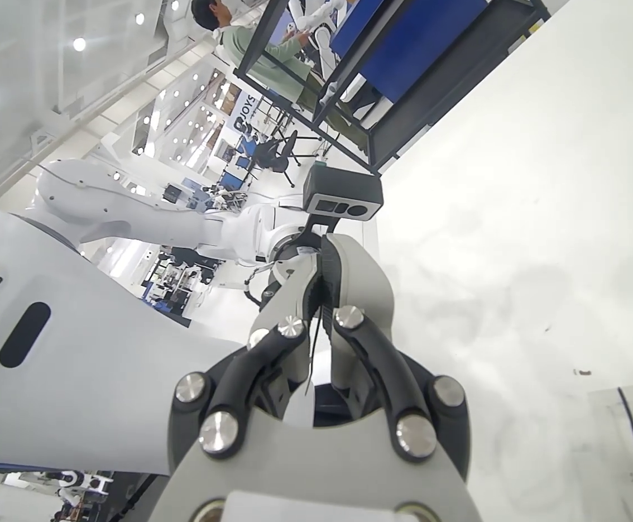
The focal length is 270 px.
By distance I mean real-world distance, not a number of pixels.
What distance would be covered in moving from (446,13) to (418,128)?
63.2cm

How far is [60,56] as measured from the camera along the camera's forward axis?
3.159m

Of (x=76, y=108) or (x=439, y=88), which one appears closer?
(x=439, y=88)

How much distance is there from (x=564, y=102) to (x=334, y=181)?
1.066 ft

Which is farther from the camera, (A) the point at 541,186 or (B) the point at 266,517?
(A) the point at 541,186

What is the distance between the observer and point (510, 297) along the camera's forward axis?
0.273 metres

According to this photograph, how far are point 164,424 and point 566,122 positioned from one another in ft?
2.054

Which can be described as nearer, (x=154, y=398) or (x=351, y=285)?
(x=351, y=285)

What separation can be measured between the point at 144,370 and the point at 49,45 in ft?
16.620

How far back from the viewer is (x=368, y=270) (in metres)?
0.110

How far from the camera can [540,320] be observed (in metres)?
0.242

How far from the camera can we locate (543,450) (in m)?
0.200

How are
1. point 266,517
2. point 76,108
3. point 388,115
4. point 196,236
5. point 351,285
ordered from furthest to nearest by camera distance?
point 76,108
point 388,115
point 196,236
point 351,285
point 266,517

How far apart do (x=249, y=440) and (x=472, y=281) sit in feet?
1.072

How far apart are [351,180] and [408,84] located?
150.0 centimetres

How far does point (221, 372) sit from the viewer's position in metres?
0.077

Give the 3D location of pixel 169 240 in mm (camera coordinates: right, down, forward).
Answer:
(-285, -40, 511)

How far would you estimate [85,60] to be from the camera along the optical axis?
11.807 ft

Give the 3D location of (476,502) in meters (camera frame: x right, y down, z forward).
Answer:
(0.137, 0.205, 0.219)

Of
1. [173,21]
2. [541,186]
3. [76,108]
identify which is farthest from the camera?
[173,21]

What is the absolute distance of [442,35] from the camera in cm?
118.7

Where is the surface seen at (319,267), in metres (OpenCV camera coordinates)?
(0.003, 0.003, 0.126)

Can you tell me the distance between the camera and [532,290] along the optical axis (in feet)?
0.845
